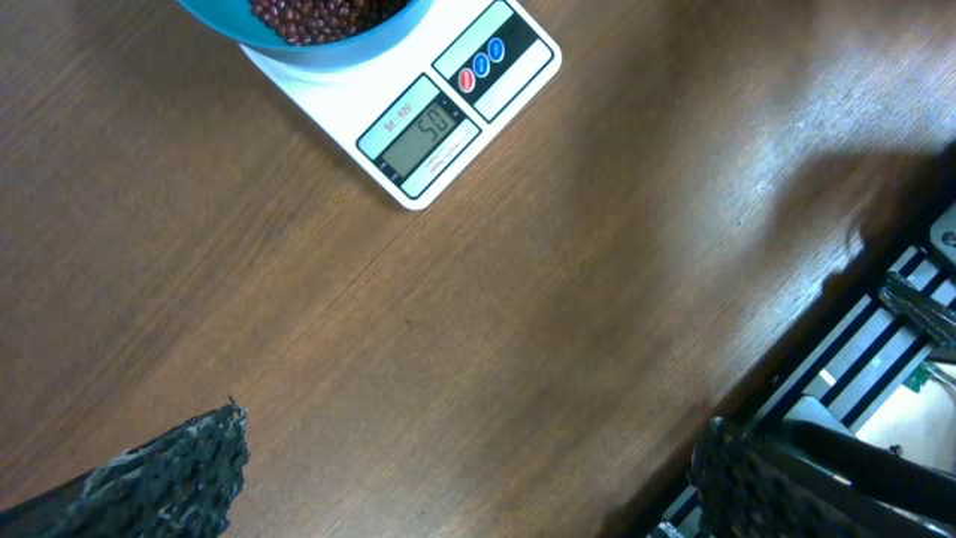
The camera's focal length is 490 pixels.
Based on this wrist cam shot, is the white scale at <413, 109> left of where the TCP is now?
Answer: Yes.
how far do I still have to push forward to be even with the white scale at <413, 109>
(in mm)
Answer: 268
